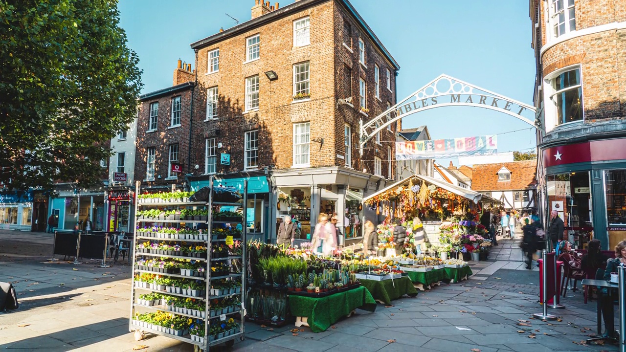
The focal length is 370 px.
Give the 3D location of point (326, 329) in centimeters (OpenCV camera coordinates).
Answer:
(24, 260, 632)

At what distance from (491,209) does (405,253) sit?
2906 centimetres

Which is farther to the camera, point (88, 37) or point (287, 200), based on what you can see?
point (287, 200)

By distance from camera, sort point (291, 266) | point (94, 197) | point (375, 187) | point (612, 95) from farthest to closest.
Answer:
point (94, 197), point (375, 187), point (612, 95), point (291, 266)

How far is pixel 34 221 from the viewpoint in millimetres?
34312

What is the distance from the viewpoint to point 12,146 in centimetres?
1295

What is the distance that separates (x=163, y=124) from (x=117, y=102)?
9027 millimetres

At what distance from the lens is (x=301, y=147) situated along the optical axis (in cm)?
1898

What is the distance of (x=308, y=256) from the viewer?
8344 mm

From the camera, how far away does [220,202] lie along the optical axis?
18.5ft

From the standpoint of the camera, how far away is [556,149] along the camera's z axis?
42.9ft

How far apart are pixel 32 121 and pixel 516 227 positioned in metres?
40.7

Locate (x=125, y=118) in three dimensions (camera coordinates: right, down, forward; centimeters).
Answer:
(-868, -267, 1731)

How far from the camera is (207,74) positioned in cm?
2316

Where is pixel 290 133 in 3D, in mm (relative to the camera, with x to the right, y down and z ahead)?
(-1173, -2207, 19234)

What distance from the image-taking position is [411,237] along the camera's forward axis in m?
14.1

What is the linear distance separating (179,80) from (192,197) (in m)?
23.1

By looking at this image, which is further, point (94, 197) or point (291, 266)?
point (94, 197)

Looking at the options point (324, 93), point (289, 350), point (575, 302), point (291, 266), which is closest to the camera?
point (289, 350)

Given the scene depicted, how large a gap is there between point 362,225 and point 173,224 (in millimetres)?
15544

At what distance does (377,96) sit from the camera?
2406 centimetres

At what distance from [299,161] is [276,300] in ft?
41.6

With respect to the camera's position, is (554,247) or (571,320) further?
(554,247)
